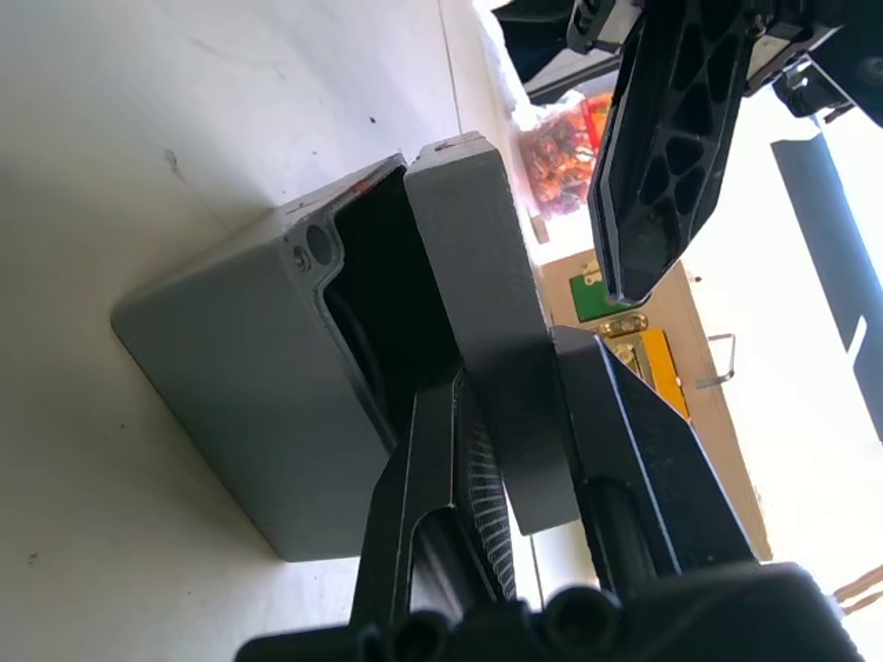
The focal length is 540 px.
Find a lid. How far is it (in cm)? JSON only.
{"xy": [484, 317], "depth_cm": 8.7}
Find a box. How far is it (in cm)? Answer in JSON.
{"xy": [242, 366], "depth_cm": 9.4}
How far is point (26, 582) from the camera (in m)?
0.079
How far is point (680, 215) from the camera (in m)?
0.122
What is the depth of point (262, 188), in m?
0.149
